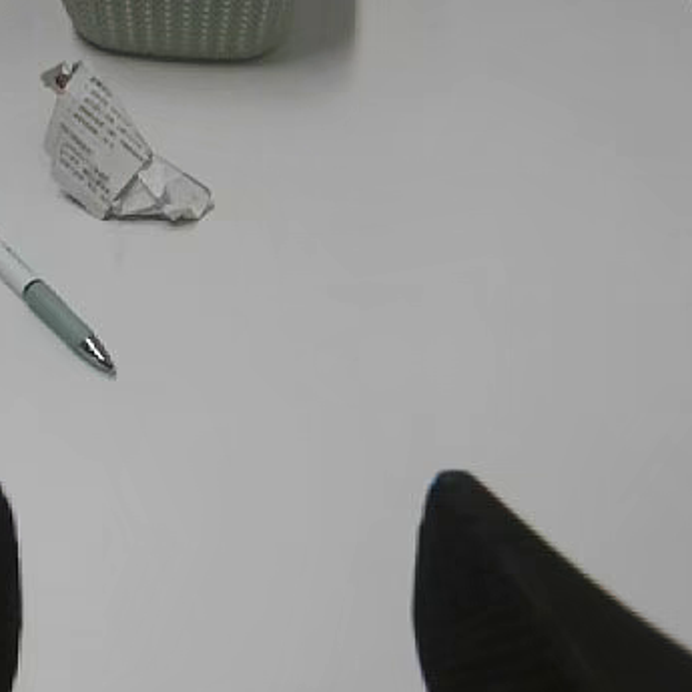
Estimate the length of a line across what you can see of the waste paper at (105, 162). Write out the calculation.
Physical size ≈ 4.6 cm
Edge pixels: (68, 199), (139, 130)
Apparent size = √((139 − 68)² + (199 − 130)²) = 99 px
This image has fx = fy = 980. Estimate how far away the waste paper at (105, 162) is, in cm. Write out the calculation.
Depth = focal length × physical size / apparent size = 980 × 4.6 / 99 = 45.5 cm
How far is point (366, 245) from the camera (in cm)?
46.1
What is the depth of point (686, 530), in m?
0.381
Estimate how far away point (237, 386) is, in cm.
40.7
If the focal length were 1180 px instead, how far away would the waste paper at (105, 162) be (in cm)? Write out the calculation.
Depth = focal length × physical size / apparent size = 1180 × 4.6 / 99 = 54.8 cm
